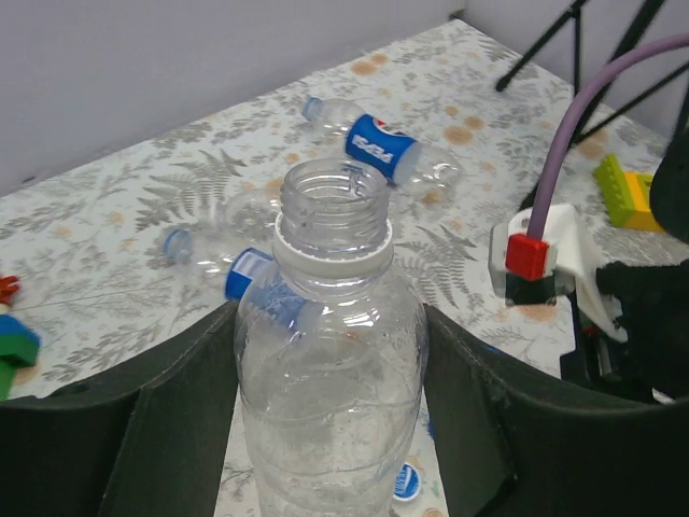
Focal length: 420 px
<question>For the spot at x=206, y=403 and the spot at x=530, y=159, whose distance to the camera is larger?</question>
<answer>The spot at x=530, y=159</answer>
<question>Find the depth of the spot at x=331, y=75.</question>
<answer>Roughly 658 millimeters</answer>
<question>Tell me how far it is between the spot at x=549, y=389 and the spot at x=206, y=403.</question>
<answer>Roughly 78 millimeters</answer>
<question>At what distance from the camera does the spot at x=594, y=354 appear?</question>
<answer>Roughly 221 millimeters</answer>
